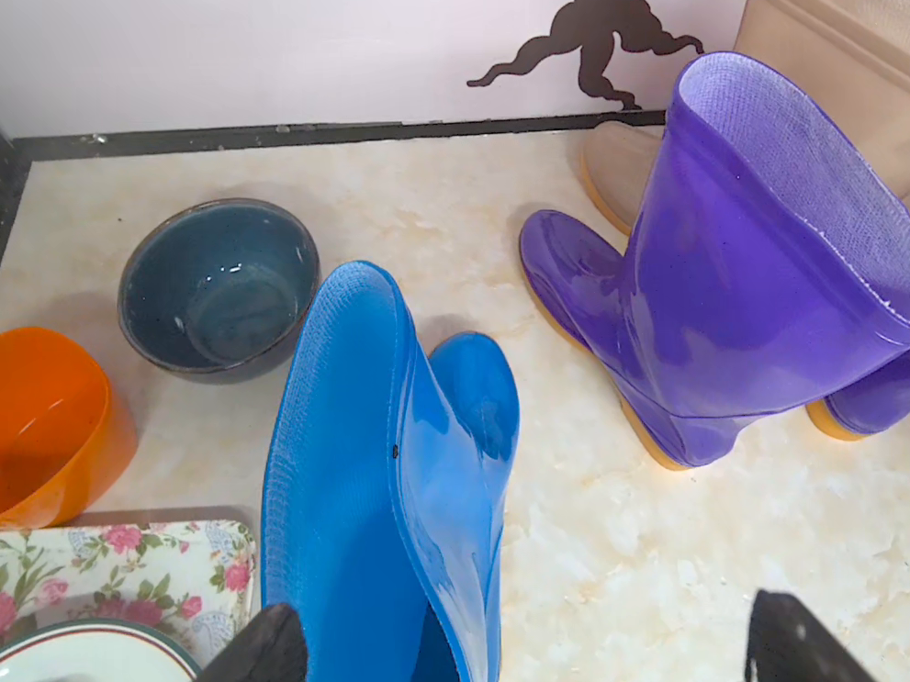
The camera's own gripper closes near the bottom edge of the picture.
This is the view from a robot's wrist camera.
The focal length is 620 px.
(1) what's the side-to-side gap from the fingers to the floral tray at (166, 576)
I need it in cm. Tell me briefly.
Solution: Roughly 23.8 cm to the left for the floral tray.
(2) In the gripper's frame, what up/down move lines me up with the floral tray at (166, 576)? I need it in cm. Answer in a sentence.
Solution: The up/down offset of the floral tray at (166, 576) from the tool axis, in gripper coordinates, is 26.1 cm down.
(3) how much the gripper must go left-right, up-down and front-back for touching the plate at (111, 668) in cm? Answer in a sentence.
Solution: Shift 25.0 cm to the left, 27.5 cm down and 17.7 cm forward.
